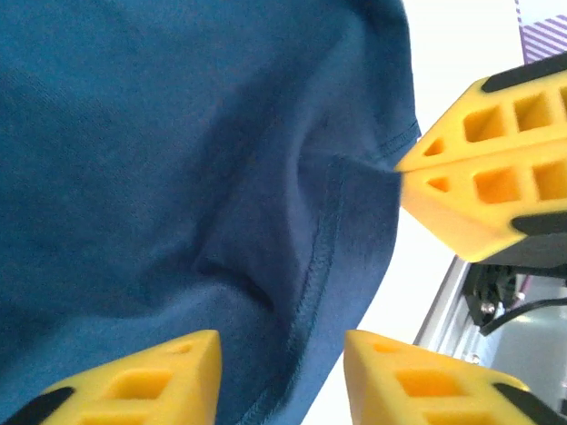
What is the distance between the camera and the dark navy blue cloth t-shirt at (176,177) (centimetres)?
13.2

